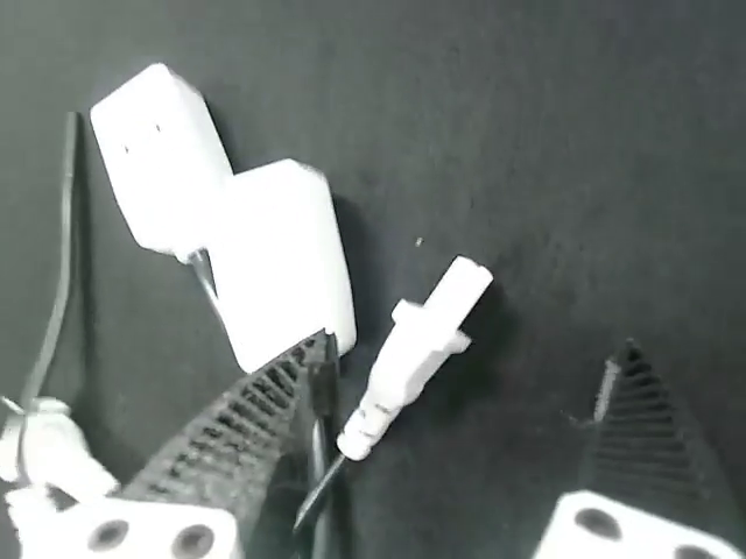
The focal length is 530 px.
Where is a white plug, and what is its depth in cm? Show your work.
Position in the image: (426, 334)
Edge pixels: (358, 405), (485, 268)
Size in pixels = √((485 - 358)² + (405 - 268)²) = 187 px
True size ≈ 4.6 cm
Depth = focal length × true size / size in pixels = 530 × 4.6 / 187 = 13.0 cm
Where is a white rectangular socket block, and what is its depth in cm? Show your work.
Position in the image: (167, 163)
Edge pixels: (112, 185), (220, 141)
Size in pixels = √((220 - 112)² + (185 - 141)²) = 117 px
True size ≈ 3.5 cm
Depth = focal length × true size / size in pixels = 530 × 3.5 / 117 = 15.9 cm
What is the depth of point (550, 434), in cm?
12.3
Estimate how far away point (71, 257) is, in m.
0.175
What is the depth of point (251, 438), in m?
0.093
